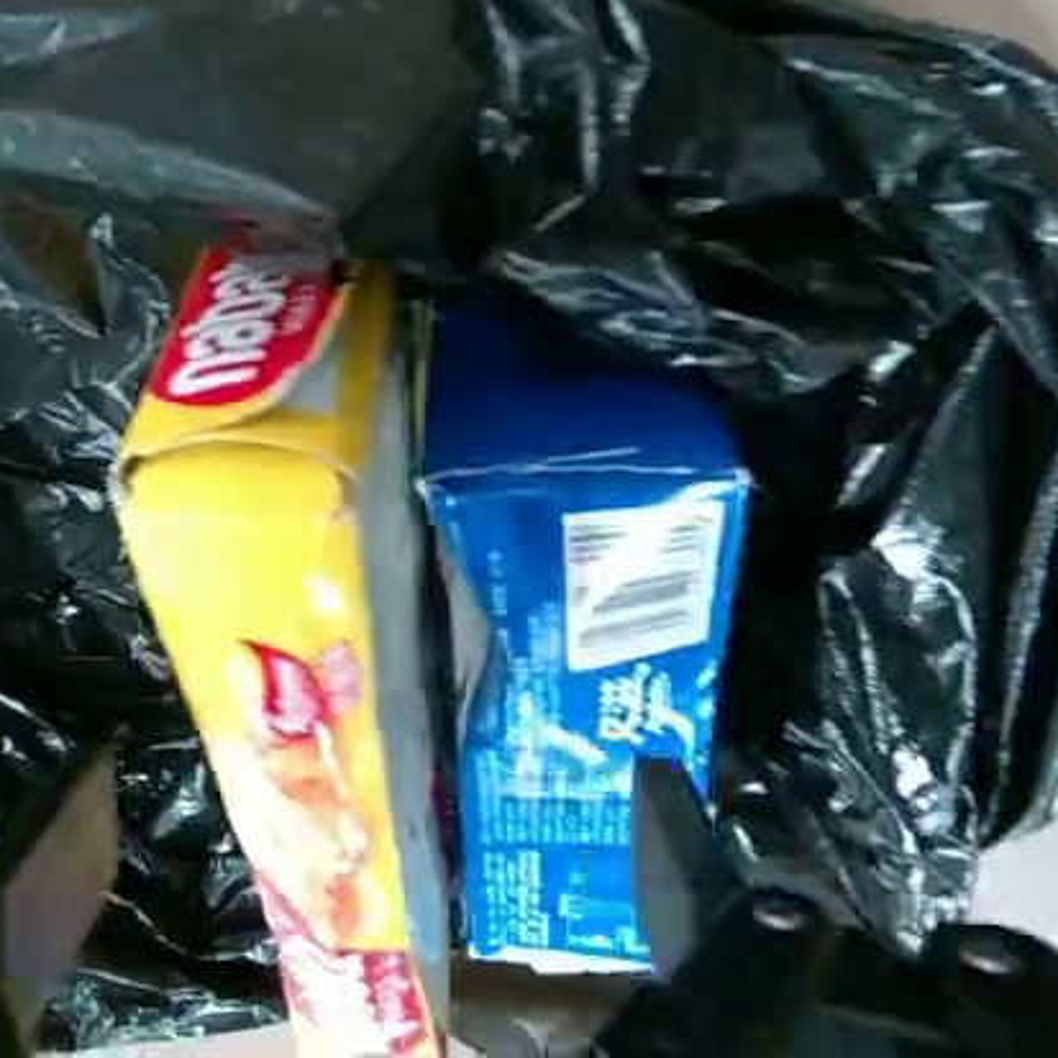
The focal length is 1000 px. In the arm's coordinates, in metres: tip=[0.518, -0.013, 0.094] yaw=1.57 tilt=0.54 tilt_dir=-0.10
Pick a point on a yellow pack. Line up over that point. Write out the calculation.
Yellow pack: pixel (275, 700)
Spot straight below the gripper: (379, 762)
Error right in the image ≈ -0.015 m
Error up in the image ≈ 0.018 m
Image right, in the arm's axes = (cos(yaw), sin(yaw)) = (cos(1.57), sin(1.57)) = (0.001, 1.000)
Image up, in the arm's axes = (-sin(yaw), cos(yaw)) = (-1.000, 0.001)
Move = error right · image right + error up · image up = -0.015 · (0.001, 1.000) + 0.018 · (-1.000, 0.001) = (-0.018, -0.015) m
Target = tip + move = (0.518, -0.013) + (-0.018, -0.015) = (0.500, -0.028) m
Distance to move = √((-0.018)² + (-0.015)²) = 0.023 m
Already lined up (within 0.02 m)? 0.023 ≥ 0.02, so no
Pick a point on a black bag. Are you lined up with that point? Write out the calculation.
Black bag: pixel (887, 265)
Spot straight below the gripper: (379, 762)
Error right in the image ≈ 0.077 m
Error up in the image ≈ 0.063 m
Image right, in the arm's axes = (cos(yaw), sin(yaw)) = (cos(1.57), sin(1.57)) = (0.001, 1.000)
Image up, in the arm's axes = (-sin(yaw), cos(yaw)) = (-1.000, 0.001)
Move = error right · image right + error up · image up = 0.077 · (0.001, 1.000) + 0.063 · (-1.000, 0.001) = (-0.063, 0.077) m
Target = tip + move = (0.518, -0.013) + (-0.063, 0.077) = (0.455, 0.064) m
Distance to move = √((-0.063)² + 0.077²) = 0.099 m
Lined up (within 0.02 m)? 0.099 ≥ 0.02, so no
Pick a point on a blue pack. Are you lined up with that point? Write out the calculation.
Blue pack: pixel (595, 649)
Spot straight below the gripper: (379, 762)
Error right in the image ≈ 0.036 m
Error up in the image ≈ -0.002 m
Image right, in the arm's axes = (cos(yaw), sin(yaw)) = (cos(1.57), sin(1.57)) = (0.001, 1.000)
Image up, in the arm's axes = (-sin(yaw), cos(yaw)) = (-1.000, 0.001)
Move = error right · image right + error up · image up = 0.036 · (0.001, 1.000) + (-0.002) · (-1.000, 0.001) = (0.002, 0.036) m
Target = tip + move = (0.518, -0.013) + (0.002, 0.036) = (0.520, 0.023) m
Distance to move = √(0.002² + 0.036²) = 0.036 m
Lined up (within 0.02 m)? 0.036 ≥ 0.02, so no
